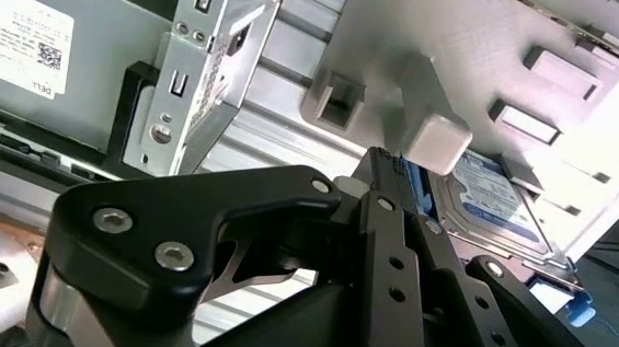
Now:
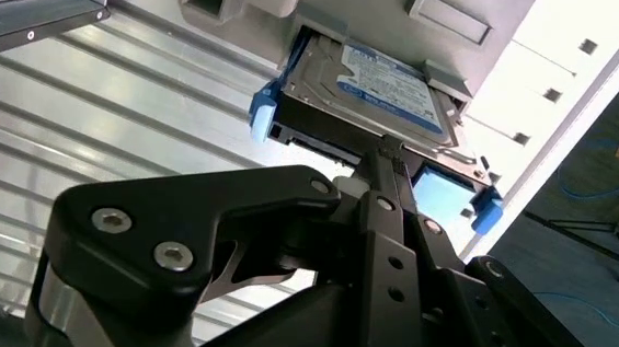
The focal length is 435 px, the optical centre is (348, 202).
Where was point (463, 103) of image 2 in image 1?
[537, 195]
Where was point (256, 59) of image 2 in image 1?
[358, 148]
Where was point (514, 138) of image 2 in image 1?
[566, 209]
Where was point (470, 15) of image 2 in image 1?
[543, 122]
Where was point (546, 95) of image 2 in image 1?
[596, 177]
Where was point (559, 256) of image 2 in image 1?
hidden
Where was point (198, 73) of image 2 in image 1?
[307, 158]
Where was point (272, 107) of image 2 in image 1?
hidden
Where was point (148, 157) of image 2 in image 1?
hidden
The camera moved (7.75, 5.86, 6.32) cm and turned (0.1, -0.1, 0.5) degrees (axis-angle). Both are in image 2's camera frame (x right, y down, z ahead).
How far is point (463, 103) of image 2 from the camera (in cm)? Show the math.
Match in image 1: (537, 195)
Lens distortion: small
Without the rotation = (537, 195) rotated by (-0.1, 0.1, -0.5) degrees = (538, 194)
Parallax in y = 194 - 103 = 91 px
Pixels from centre = 194 - 202 = -8 px
Depth = (focal length · move down - pixels from centre · move ahead) / parallax = (435 · 5.86 - (-8) · 6.32) / 91 = (2549.1 - (-50.56)) / 91 = 2599.66 / 91 = 28.6 cm
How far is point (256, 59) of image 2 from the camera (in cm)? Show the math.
Match in image 1: (358, 148)
Lens distortion: small
Without the rotation = (358, 148) rotated by (-0.1, 0.1, -0.5) degrees = (358, 149)
Parallax in x = 358 - 256 = 102 px
Pixels from centre = 358 - 348 = 10 px
Depth = (focal length · move right - pixels from centre · move ahead) / parallax = (435 · 7.75 - 10 · 6.32) / 102 = (3371.25 - 63.2) / 102 = 3308.05 / 102 = 32.4 cm
